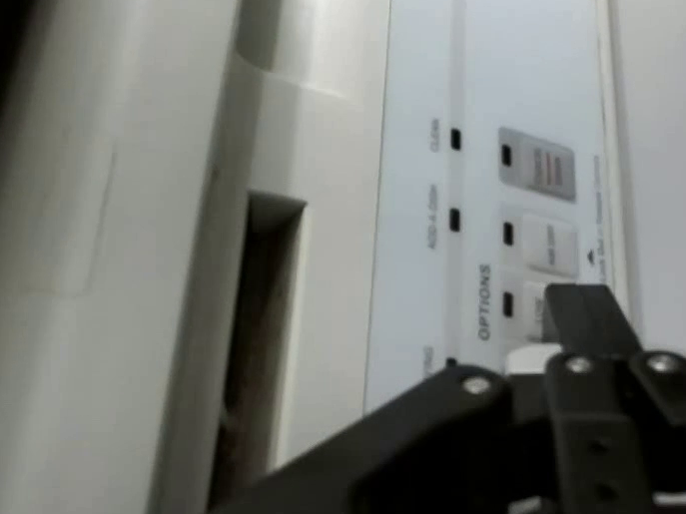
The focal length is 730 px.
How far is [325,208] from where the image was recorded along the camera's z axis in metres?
0.16

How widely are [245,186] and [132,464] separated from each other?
0.06 metres

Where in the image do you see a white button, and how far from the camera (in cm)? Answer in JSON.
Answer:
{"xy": [550, 245], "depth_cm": 18.0}

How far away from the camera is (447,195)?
0.566 ft

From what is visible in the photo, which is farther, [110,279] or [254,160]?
[254,160]

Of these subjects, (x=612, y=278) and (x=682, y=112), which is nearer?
(x=612, y=278)

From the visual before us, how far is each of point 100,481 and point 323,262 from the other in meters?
0.06

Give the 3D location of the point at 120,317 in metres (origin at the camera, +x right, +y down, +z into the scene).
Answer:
(-0.033, 0.009, 0.118)

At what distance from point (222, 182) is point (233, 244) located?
0.040 feet

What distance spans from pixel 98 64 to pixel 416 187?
2.85 inches

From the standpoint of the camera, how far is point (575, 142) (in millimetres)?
197

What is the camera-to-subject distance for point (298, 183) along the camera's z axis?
15.9cm

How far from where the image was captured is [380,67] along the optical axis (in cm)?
17.7

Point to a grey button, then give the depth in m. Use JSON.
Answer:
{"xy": [550, 170], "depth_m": 0.189}

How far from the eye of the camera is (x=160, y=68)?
133 mm

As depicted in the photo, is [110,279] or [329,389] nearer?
[110,279]

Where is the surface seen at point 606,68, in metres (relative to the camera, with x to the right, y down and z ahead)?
(0.080, -0.058, 0.213)

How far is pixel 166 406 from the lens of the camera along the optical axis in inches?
4.65

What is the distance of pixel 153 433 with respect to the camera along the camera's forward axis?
11.6 centimetres
